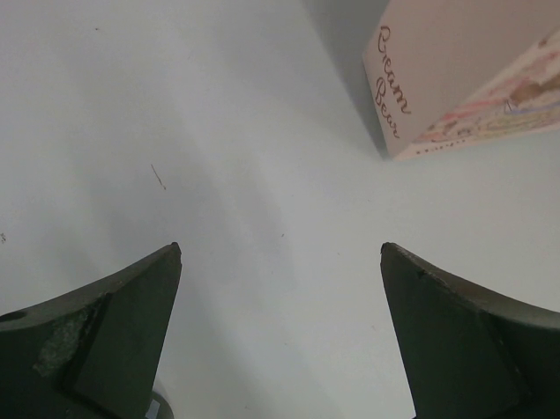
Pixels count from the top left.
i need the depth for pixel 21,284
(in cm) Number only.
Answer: 29.2
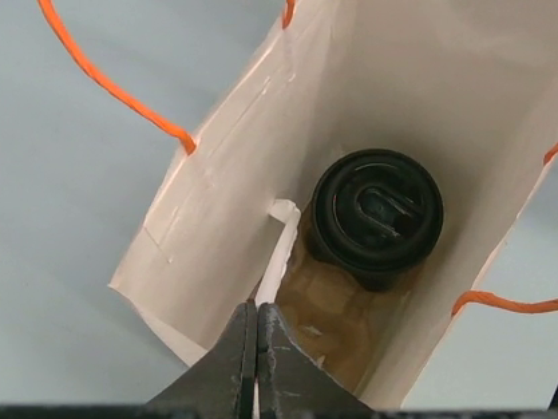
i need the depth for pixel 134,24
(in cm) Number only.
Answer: 57.0
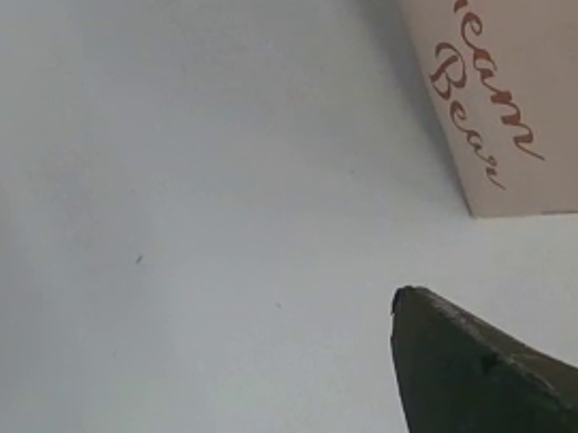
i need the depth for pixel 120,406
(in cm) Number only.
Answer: 30.2
